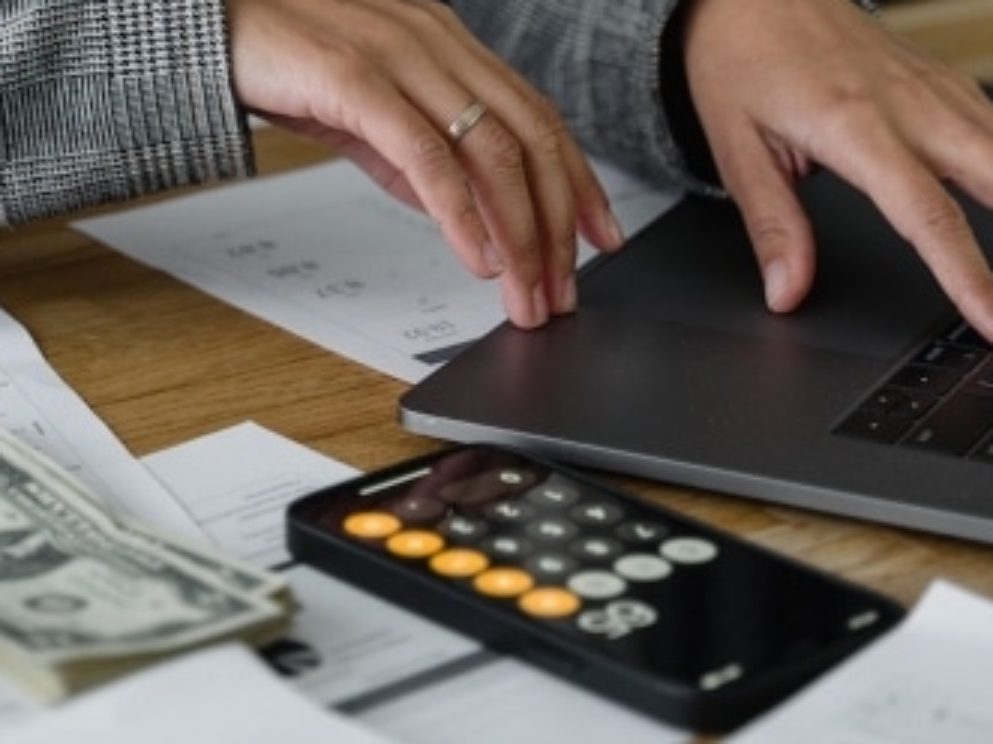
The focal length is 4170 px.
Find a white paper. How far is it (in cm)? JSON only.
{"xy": [334, 262], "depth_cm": 136.0}
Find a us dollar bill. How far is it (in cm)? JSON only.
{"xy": [7, 547], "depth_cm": 108.7}
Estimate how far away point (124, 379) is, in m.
1.25
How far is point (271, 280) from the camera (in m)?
1.34
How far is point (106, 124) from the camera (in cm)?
130.4
